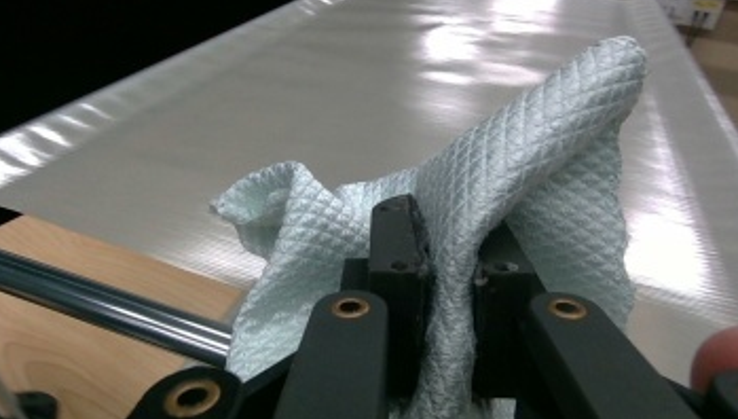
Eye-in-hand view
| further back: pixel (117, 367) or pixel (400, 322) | pixel (117, 367) |
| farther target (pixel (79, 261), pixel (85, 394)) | pixel (79, 261) |
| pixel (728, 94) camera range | 1.290 metres |
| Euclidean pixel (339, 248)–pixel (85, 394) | 0.296 metres |
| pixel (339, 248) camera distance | 0.097 metres |
